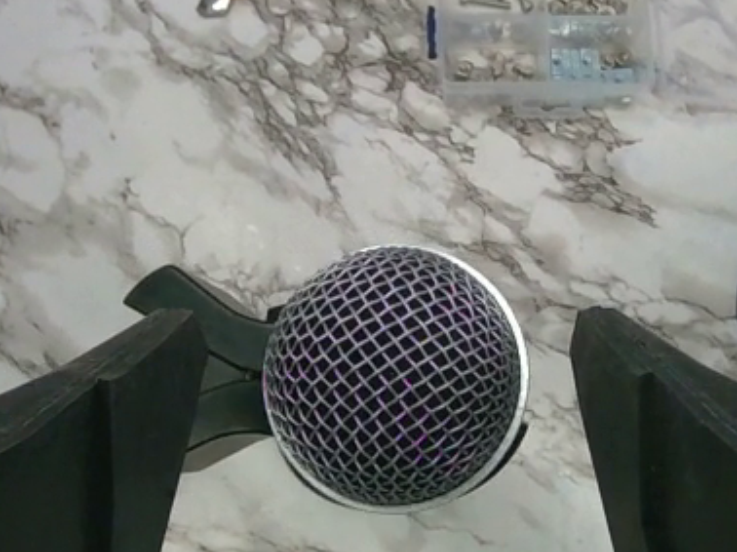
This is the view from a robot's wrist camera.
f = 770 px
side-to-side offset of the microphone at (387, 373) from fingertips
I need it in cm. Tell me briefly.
Estimate: 0.1 cm to the right.
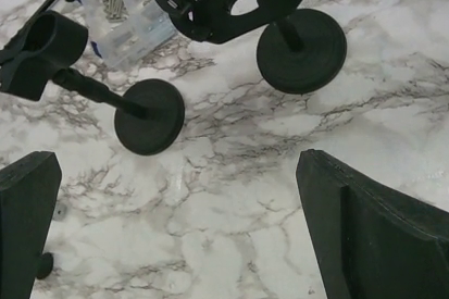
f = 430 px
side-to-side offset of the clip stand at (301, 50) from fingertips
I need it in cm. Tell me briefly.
Estimate: 13.8 cm to the right.
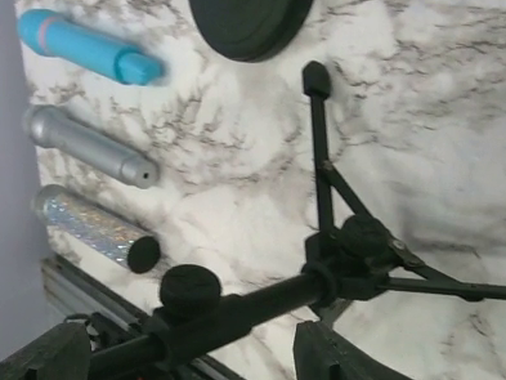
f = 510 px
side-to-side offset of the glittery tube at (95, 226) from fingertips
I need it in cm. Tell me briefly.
Estimate: 11.0 cm to the left.
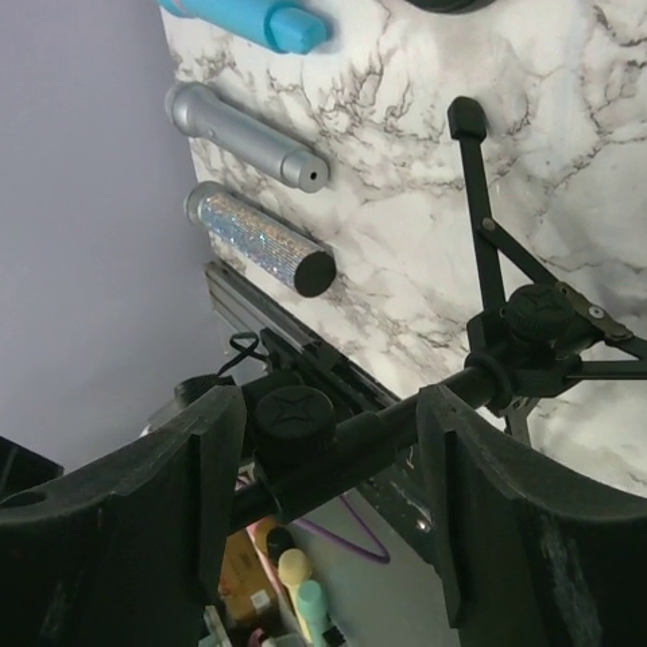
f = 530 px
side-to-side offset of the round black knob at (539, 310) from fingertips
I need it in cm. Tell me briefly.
Estimate: 7.1 cm to the right.
